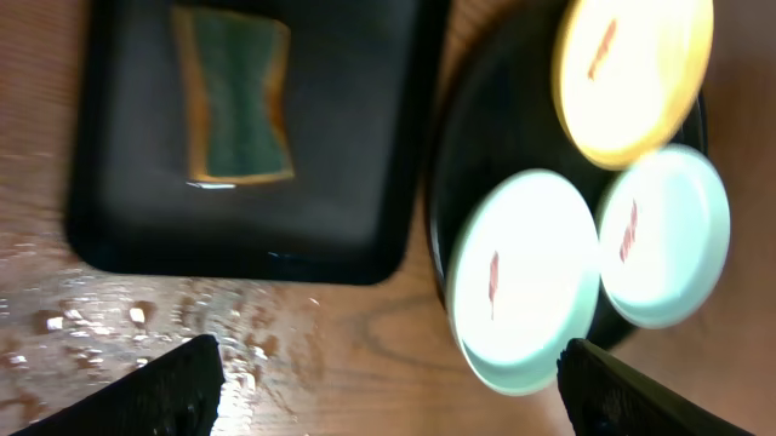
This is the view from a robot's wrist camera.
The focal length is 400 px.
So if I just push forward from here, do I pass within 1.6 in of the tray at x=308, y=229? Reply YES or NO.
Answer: NO.
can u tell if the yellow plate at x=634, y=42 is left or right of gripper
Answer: Right.
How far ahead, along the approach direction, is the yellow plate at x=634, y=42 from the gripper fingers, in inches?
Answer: About 13 in.
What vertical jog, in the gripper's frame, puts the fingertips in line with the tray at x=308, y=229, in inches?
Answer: 2 in down.
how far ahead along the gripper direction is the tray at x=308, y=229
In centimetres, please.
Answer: About 17 cm.
